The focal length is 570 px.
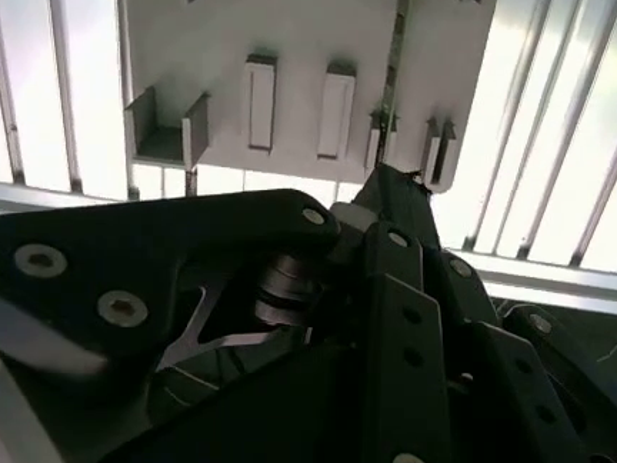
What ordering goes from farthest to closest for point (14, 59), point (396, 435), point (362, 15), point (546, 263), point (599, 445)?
point (546, 263) > point (14, 59) > point (362, 15) > point (599, 445) > point (396, 435)

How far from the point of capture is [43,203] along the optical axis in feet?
1.36

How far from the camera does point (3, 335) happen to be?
0.233ft

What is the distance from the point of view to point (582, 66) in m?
0.33

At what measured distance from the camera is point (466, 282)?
12.2 centimetres

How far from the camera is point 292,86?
0.34 metres

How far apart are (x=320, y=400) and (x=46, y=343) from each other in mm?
35

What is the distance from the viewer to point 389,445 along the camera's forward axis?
66mm

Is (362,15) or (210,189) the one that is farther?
(210,189)

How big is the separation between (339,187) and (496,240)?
0.12 m

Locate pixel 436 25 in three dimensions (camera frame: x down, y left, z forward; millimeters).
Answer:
(-117, -73, 315)

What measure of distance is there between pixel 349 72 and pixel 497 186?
0.13m

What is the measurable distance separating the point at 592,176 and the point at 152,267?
1.150 ft

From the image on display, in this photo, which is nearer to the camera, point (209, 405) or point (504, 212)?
point (209, 405)

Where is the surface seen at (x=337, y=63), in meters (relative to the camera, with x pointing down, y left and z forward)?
(-0.099, -0.018, 0.332)

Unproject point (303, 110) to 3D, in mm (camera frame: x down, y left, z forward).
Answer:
(-74, 3, 349)

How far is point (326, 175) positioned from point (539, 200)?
0.15 metres

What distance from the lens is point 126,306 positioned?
0.07 m

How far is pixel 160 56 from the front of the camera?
34.3 centimetres

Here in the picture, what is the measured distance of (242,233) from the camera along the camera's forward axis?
0.326 feet

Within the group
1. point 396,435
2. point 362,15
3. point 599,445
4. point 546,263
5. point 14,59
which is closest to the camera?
point 396,435

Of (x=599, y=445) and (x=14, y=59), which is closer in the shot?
(x=599, y=445)

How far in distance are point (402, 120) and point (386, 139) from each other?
0.090ft
